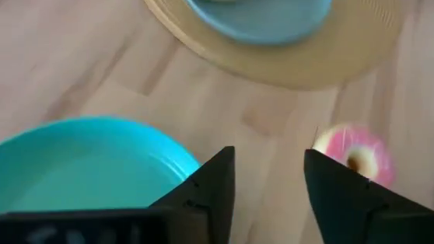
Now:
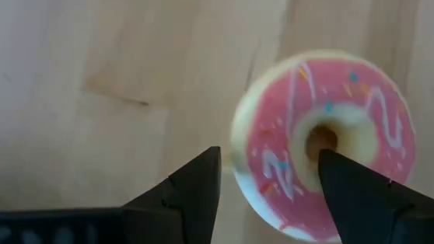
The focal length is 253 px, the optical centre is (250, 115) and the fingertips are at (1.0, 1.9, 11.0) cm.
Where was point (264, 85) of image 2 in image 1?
[331, 133]
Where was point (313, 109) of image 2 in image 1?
[353, 144]
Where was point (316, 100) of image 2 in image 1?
[353, 143]
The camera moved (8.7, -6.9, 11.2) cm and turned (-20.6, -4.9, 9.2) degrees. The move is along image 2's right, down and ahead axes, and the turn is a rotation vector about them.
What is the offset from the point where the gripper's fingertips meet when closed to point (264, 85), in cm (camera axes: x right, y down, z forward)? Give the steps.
Match in image 1: (331, 133)
Lens distortion: small
Corrected for the turn = (331, 133) rotated by (20.6, 4.9, -9.2) degrees = (355, 23)
Parallax in x = 355 - 264 = 91 px
Pixels from centre = 355 - 250 = 105 px
Depth = (focal length * move right - pixels from centre * move ahead) / parallax = (253 * 8.7 - 105 * 11.2) / 91 = (2201.1 - 1176) / 91 = 1025.1 / 91 = 11.3 cm
Right of the camera = (x - centre x) * depth / focal length = (264 - 250) * 11.3 / 253 = 0.6 cm
Down from the camera = (y - centre y) * depth / focal length = (85 - 115) * 11.3 / 253 = -1.3 cm
From the fingertips = (right, down, depth) - fingertips = (0.6, -1.3, 11.3) - (1.0, 1.9, 11.0) = (-0.4, -3.2, 0.3) cm
Would closing now pinch that exact spot? no
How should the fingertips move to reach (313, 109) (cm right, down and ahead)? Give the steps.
Match in image 1: (353, 144)
Lens distortion: small
Corrected for the turn = (353, 144) rotated by (20.6, 4.9, -9.2) degrees = (380, 31)
Parallax in y = 31 - 109 = -78 px
Pixels from centre = 31 - 115 = -84 px
Depth = (focal length * move down - pixels from centre * move ahead) / parallax = (253 * (-6.9) - (-84) * 11.2) / (-78) = (-1745.7 - (-940.8)) / (-78) = -804.9 / (-78) = 10.3 cm
Right of the camera = (x - centre x) * depth / focal length = (313 - 250) * 10.3 / 253 = 2.6 cm
Down from the camera = (y - centre y) * depth / focal length = (109 - 115) * 10.3 / 253 = -0.2 cm
From the fingertips = (right, down, depth) - fingertips = (2.6, -0.2, 10.3) - (1.0, 1.9, 11.0) = (1.6, -2.1, -0.7) cm
Would closing now pinch that exact spot? no
